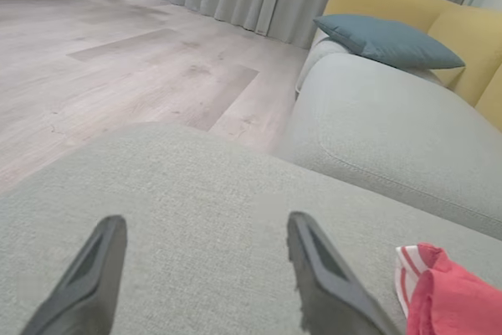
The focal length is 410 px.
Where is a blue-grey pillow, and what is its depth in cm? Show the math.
Position in the image: (381, 40)
Endpoints: (317, 17), (461, 66)
Apparent size = √((461 - 317)² + (66 - 17)²) = 152 px
Actual size ≈ 63.8 cm
Distance = focal length · actual size / apparent size = 410 · 63.8 / 152 = 172.1 cm
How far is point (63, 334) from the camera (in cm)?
7.1
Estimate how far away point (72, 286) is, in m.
0.083
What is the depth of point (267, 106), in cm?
190.2
